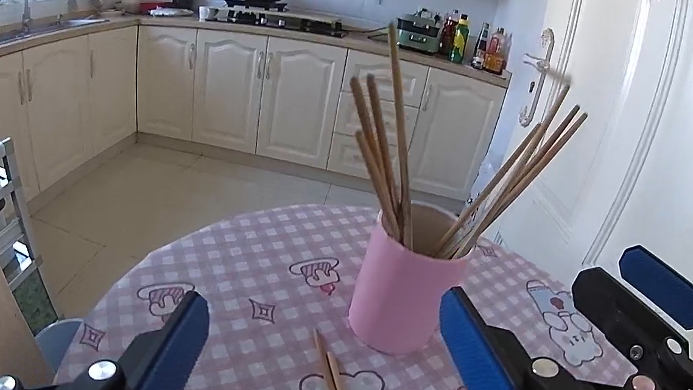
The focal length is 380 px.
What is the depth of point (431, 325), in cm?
28.9
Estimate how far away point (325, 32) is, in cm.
184.9
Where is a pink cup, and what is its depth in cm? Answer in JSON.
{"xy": [401, 286], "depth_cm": 26.2}
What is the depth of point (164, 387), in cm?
7.6
